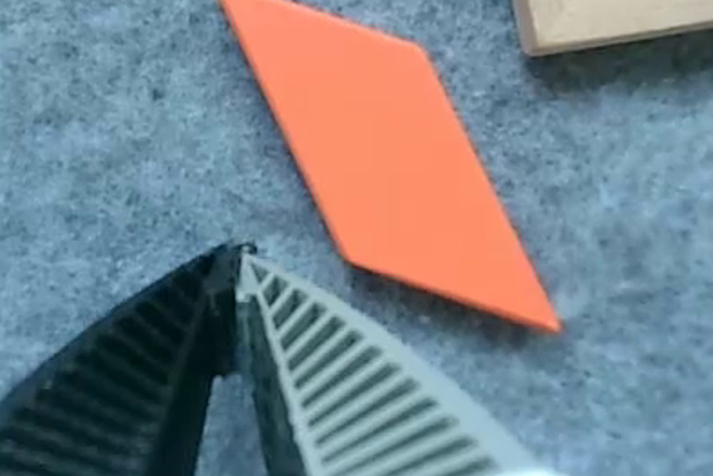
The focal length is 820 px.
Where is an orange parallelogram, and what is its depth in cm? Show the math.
Location: (388, 161)
Edges: (312, 192), (458, 120)
Size in pixels = √((458 - 312)² + (192 - 120)²) = 163 px
Actual size ≈ 2.4 cm
Depth = focal length · actual size / size in pixels = 820 · 2.4 / 163 = 12.1 cm
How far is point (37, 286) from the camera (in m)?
0.134
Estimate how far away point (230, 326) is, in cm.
11.6
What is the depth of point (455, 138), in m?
0.122
